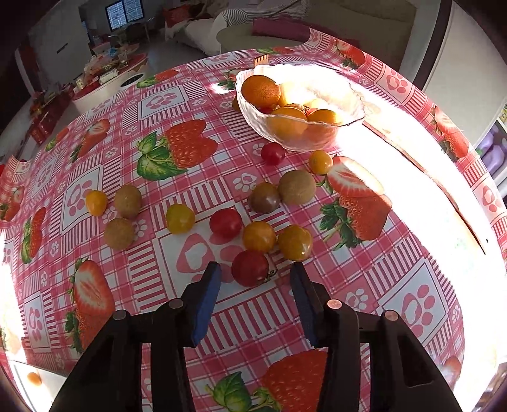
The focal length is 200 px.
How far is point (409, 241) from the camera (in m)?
0.133
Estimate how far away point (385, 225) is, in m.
0.140
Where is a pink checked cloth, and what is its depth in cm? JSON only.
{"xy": [177, 94], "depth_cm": 23.0}
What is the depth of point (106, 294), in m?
0.114
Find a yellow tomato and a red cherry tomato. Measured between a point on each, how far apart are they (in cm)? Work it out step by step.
Yellow tomato: at (295, 242), depth ≈ 11.8 cm
Red cherry tomato: at (249, 267), depth ≈ 11.1 cm
Difference across the image ≈ 3.1 cm
Depth difference = 11.8 − 11.1 = 0.7 cm
Total distance = √(difference across the image² + depth difference²) = √(3.1² + 0.7²) = 3.2 cm
